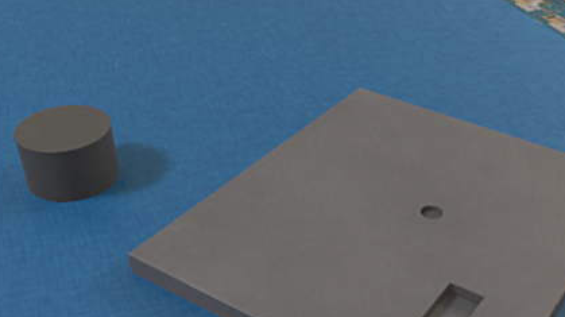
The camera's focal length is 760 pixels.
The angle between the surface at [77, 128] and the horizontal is 0°.
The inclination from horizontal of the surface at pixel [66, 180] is 90°.
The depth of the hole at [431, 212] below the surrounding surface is 0.003 m.
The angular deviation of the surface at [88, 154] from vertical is 1°.
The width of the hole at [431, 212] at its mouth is 0.012 m.
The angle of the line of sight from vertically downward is 57°.
